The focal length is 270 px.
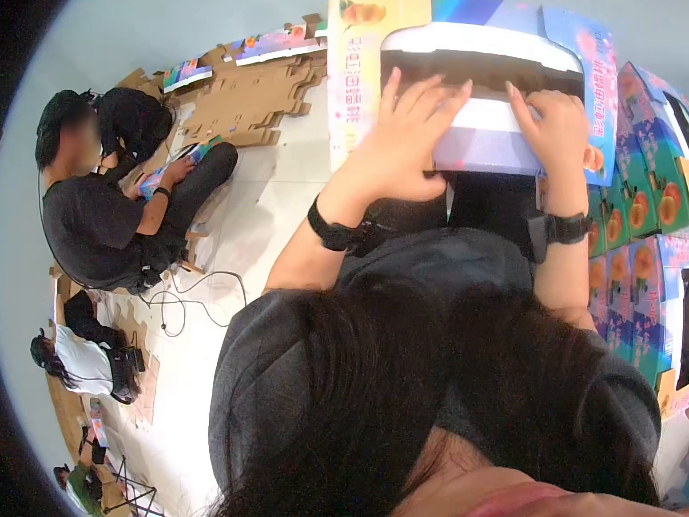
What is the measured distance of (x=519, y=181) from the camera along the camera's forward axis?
1.298 ft

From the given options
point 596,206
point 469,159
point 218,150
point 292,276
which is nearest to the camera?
point 469,159

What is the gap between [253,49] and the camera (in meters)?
1.131

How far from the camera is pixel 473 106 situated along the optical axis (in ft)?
0.867

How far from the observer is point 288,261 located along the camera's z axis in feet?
1.105

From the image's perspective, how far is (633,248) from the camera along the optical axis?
31.9 centimetres

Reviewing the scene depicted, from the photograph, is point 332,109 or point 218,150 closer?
point 332,109

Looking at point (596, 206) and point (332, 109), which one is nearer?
point (332, 109)

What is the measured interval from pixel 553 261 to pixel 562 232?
41 mm

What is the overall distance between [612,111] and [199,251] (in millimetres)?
1358

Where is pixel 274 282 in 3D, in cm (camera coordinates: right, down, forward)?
(-9.4, 3.1, 35.6)

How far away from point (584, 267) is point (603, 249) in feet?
1.246

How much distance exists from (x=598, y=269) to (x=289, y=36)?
1.622m

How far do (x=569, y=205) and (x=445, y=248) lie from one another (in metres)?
0.193

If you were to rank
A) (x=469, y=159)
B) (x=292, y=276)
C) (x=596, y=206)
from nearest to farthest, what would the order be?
(x=469, y=159)
(x=292, y=276)
(x=596, y=206)

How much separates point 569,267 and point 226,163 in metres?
1.120

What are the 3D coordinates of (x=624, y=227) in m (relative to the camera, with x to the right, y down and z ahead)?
(0.603, -0.066, 0.352)

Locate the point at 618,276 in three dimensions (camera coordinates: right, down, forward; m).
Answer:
(0.594, 0.047, 0.370)

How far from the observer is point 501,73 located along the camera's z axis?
279mm

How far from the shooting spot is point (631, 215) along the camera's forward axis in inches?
12.66

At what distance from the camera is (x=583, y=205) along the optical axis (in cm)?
22.1

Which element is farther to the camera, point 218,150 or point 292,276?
point 218,150

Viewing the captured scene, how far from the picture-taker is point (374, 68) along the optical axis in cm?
25.7
